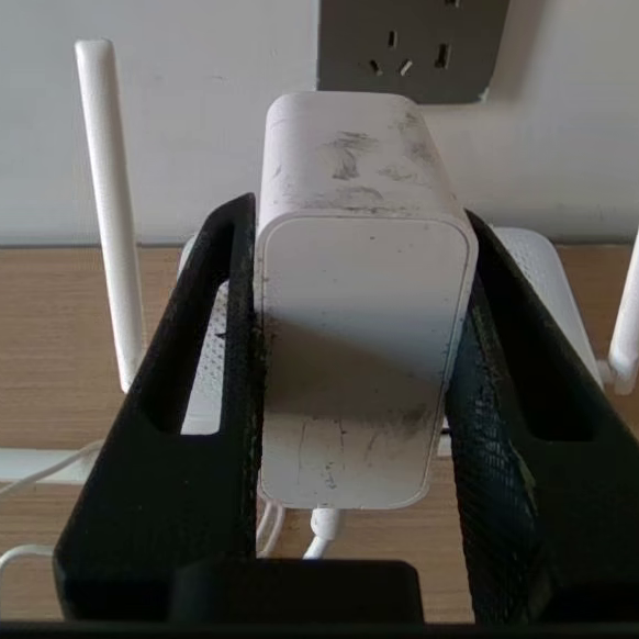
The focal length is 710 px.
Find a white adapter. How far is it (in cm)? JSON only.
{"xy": [367, 242], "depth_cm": 9.2}
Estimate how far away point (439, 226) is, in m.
0.092
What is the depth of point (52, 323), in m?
0.382
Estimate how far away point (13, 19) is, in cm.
32.9
